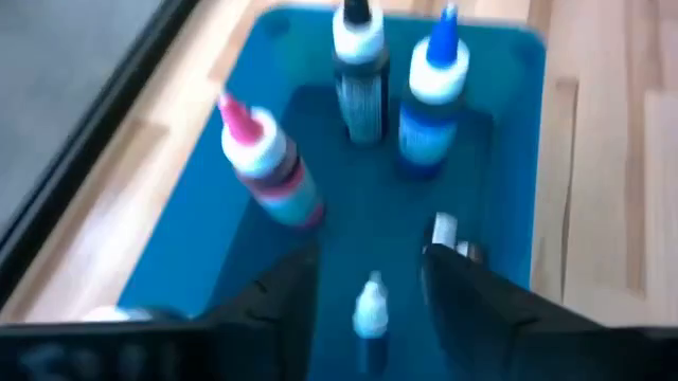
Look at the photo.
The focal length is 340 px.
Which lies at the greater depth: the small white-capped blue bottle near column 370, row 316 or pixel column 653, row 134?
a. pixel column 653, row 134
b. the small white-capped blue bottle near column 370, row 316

a

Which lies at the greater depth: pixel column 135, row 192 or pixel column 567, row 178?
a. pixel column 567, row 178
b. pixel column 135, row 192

b

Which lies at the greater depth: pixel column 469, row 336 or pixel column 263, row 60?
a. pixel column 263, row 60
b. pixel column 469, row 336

a

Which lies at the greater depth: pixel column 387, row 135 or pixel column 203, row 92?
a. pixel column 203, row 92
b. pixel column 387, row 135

a

